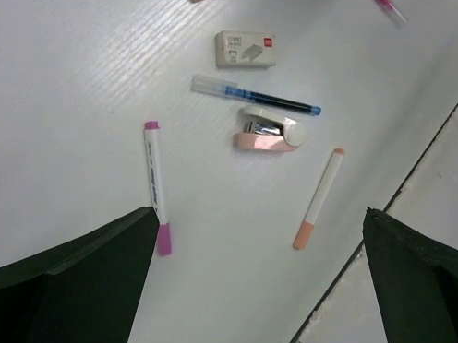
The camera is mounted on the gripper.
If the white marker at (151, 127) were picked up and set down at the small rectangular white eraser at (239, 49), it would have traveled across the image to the right.
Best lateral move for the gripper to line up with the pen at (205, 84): left.
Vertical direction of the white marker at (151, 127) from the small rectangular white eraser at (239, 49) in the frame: down
